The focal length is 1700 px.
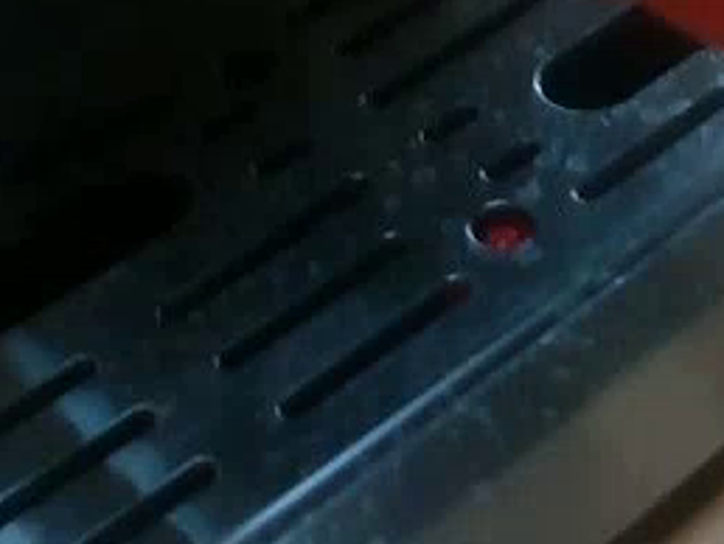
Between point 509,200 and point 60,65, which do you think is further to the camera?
point 60,65

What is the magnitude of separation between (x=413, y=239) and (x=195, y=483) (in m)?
0.054

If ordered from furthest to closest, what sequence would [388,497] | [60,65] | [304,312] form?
[60,65], [304,312], [388,497]

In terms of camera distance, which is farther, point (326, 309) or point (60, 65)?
point (60, 65)

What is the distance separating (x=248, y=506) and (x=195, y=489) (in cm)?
1.1

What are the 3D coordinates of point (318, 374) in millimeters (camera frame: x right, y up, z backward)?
(-6, -15, -247)

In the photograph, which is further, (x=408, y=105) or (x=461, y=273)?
(x=408, y=105)

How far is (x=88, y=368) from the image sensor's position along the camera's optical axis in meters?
0.259

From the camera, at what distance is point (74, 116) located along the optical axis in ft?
0.993

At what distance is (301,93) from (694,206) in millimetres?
76

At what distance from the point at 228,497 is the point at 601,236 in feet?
0.229

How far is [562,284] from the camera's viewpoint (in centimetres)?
25.2

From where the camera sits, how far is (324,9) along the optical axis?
1.037 ft

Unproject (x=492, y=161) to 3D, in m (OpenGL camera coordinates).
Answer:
(0.021, 0.018, -0.276)

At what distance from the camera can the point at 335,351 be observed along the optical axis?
0.250 m

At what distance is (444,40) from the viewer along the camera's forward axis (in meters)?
0.302

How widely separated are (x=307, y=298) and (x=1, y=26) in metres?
0.083

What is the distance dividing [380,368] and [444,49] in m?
0.077

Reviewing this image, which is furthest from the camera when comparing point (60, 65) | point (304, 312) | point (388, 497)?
point (60, 65)

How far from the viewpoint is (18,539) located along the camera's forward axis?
0.234 meters

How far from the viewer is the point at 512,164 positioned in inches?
10.88

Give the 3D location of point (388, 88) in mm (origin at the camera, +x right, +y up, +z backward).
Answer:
(5, 32, -297)

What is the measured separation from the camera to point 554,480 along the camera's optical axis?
24.2cm
